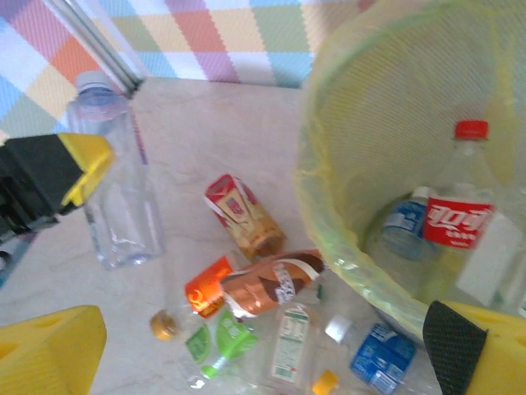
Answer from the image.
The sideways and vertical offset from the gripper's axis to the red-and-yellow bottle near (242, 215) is 27 mm to the left and 153 mm down.
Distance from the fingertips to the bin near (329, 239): 98 mm.
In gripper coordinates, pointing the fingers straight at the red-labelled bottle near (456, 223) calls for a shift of 192 mm to the right and 89 mm down.
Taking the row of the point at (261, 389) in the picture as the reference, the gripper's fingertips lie above it.
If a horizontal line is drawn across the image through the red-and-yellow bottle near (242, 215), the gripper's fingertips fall below it.
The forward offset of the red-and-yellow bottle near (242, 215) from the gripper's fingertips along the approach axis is 337 mm.
